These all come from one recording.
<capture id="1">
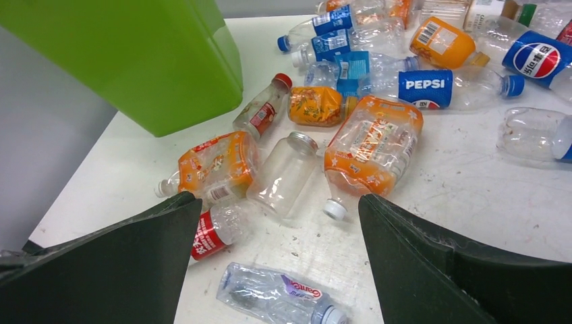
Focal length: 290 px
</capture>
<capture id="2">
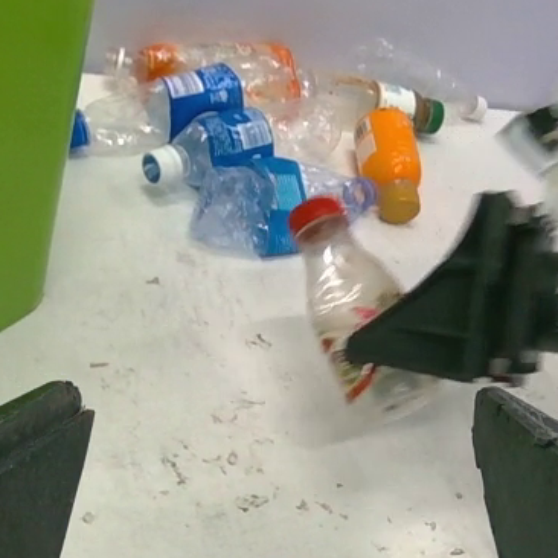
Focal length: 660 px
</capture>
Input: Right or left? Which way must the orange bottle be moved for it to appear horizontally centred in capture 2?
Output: left
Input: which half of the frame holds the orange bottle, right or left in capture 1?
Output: right
